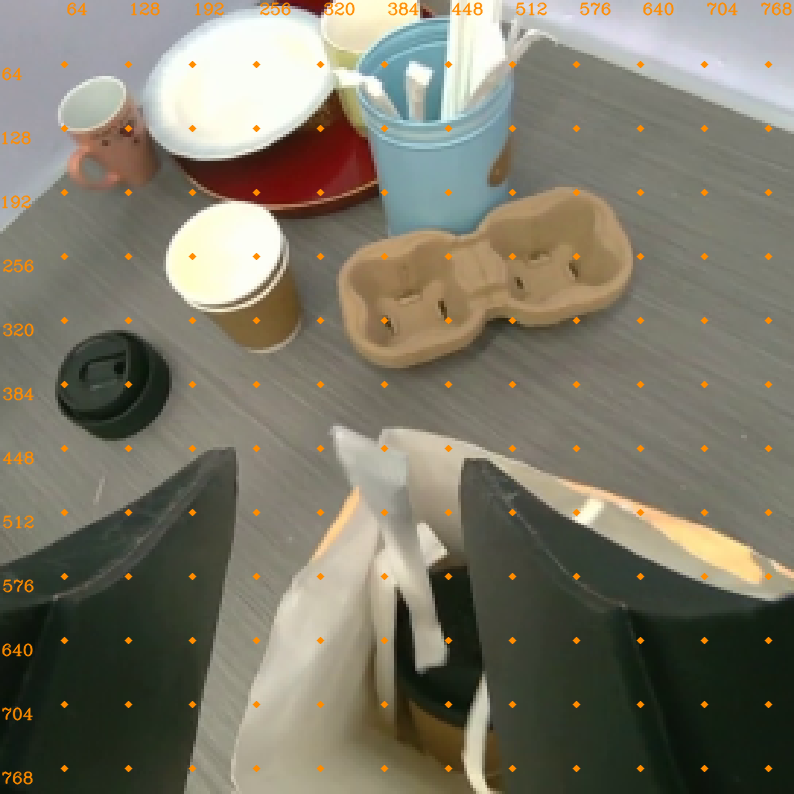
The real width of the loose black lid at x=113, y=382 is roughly 8.9 cm.
